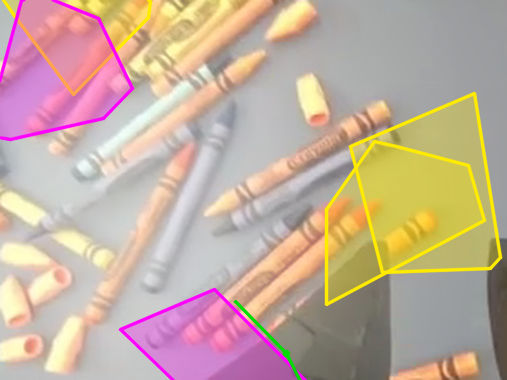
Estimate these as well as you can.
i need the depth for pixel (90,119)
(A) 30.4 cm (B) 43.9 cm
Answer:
A
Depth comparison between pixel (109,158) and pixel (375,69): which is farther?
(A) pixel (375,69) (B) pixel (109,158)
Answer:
B
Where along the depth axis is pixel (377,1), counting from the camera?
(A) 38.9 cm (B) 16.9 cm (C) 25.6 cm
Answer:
C
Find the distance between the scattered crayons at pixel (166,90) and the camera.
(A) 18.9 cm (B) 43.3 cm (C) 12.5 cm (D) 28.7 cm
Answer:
D
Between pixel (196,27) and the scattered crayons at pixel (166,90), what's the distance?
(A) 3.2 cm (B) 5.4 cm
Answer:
A
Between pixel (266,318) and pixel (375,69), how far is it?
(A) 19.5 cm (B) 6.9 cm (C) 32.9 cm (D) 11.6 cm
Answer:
D
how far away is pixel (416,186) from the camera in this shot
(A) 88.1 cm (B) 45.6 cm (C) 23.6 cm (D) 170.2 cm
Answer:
C
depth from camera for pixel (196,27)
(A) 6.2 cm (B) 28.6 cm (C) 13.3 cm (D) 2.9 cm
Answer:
B
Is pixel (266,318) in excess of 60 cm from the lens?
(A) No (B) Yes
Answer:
A
